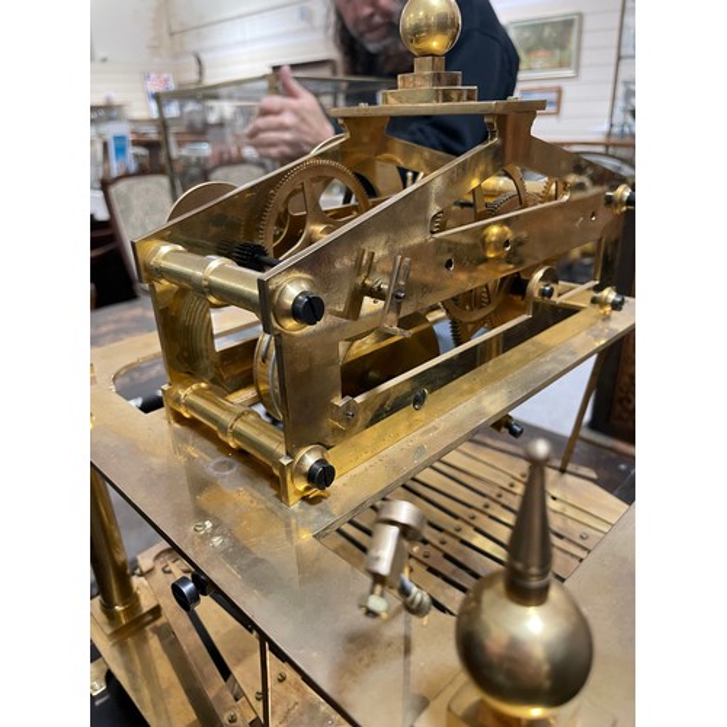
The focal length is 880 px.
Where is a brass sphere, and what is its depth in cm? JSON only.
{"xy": [524, 647], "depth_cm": 25.5}
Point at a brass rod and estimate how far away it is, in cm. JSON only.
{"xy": [108, 550], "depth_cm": 45.5}
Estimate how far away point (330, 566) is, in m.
0.320
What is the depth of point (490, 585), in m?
0.264
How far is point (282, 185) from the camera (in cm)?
38.7
